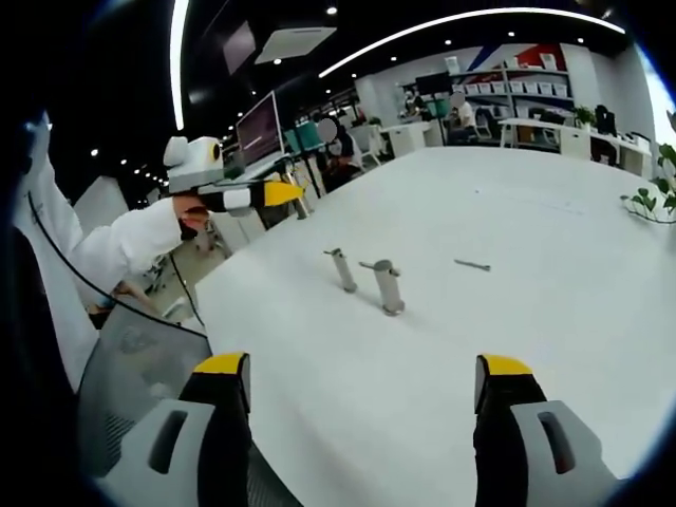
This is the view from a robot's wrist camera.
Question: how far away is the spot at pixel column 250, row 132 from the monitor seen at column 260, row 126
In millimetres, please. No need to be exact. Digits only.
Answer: 92

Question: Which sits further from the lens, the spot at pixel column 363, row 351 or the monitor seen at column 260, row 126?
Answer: monitor seen at column 260, row 126

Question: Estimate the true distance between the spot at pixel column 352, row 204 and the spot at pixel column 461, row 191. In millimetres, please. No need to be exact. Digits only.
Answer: 286

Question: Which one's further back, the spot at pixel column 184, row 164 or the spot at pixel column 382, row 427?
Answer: spot at pixel column 184, row 164

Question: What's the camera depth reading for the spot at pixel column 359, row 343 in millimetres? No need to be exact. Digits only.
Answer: 229

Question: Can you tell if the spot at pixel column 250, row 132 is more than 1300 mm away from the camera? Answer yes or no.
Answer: no

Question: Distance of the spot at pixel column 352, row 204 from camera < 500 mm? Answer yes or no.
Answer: no

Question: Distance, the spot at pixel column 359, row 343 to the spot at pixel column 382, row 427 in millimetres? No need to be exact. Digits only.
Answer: 98

